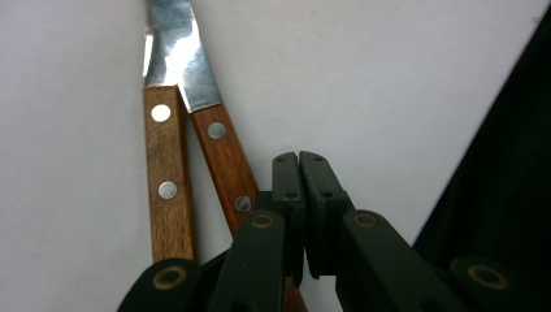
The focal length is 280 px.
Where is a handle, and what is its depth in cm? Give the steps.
Position in the image: (169, 178)
Endpoints: (148, 175), (188, 172)
Apparent size = √((188 - 148)² + (175 - 172)²) = 40 px
Real size ≈ 1.2 cm
Distance = focal length × real size / apparent size = 280 × 1.2 / 40 = 8.4 cm
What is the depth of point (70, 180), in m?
0.10
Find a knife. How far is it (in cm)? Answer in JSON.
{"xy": [178, 68], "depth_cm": 9.3}
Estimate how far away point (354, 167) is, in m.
0.12
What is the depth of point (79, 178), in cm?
10.4
